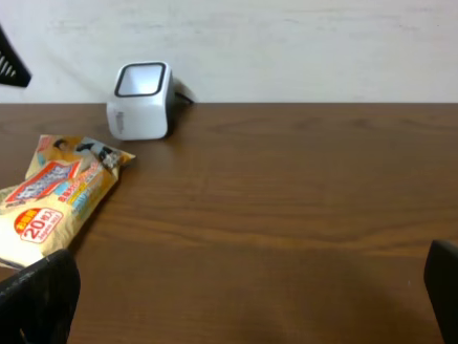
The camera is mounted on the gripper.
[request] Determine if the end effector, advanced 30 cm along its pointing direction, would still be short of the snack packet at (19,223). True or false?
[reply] false
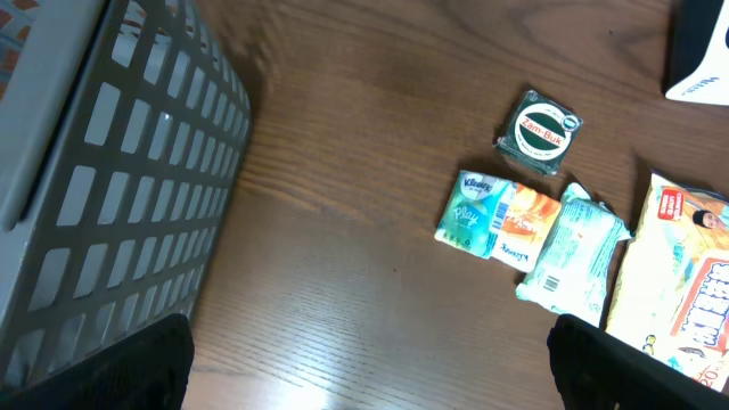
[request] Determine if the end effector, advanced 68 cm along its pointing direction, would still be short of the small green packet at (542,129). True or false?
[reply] false
